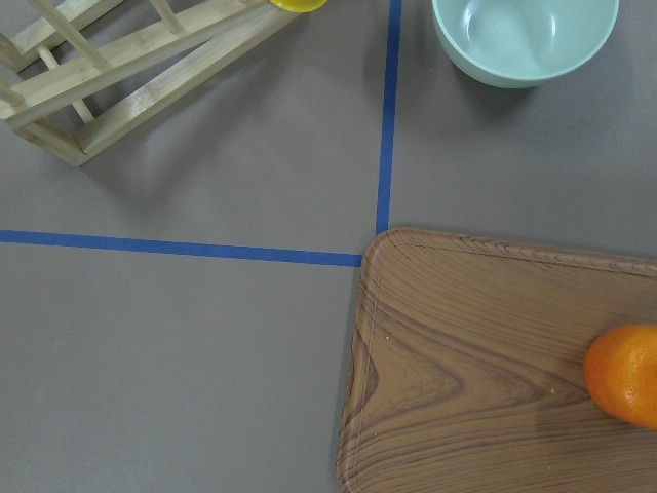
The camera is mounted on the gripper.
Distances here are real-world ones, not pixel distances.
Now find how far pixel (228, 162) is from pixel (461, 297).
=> 8.4 inches
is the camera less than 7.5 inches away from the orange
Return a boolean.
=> False
